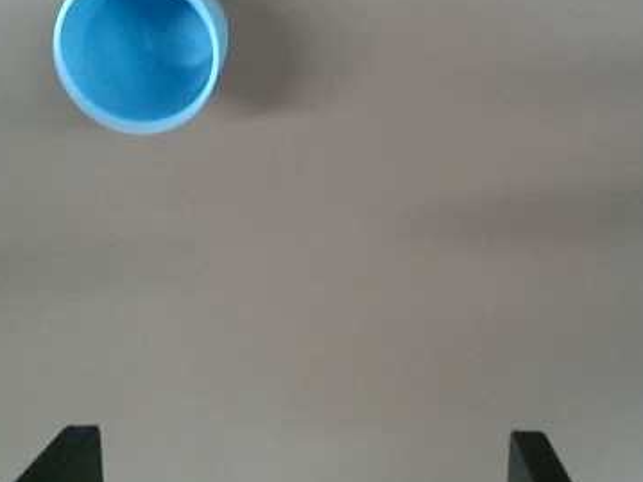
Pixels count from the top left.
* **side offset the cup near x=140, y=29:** Left by 0.119m
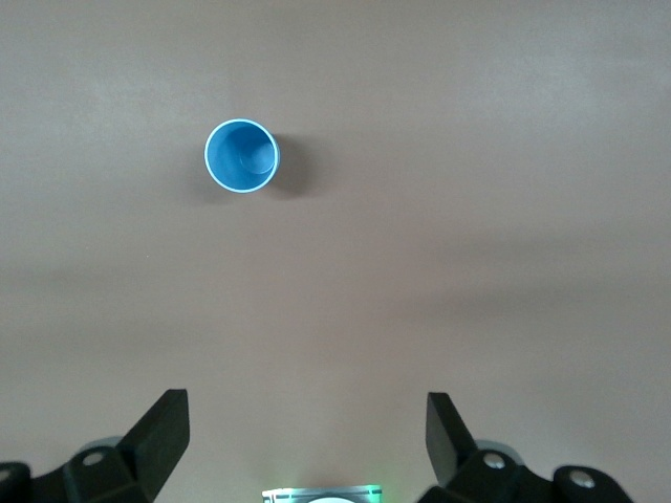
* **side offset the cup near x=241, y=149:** Left by 0.112m
